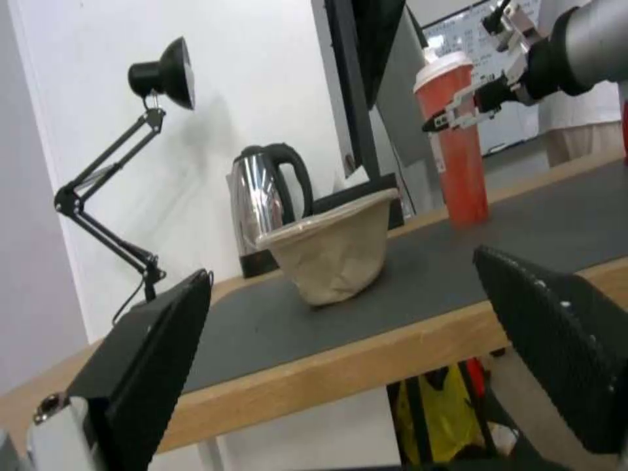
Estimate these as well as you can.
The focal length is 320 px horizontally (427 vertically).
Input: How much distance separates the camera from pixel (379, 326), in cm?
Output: 26.7
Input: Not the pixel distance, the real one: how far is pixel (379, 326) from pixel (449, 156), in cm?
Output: 34.5
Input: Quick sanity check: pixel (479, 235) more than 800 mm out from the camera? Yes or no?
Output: No.
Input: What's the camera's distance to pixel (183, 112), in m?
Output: 0.906
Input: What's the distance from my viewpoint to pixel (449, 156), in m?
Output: 0.523
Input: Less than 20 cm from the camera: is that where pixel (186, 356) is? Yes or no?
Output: Yes.
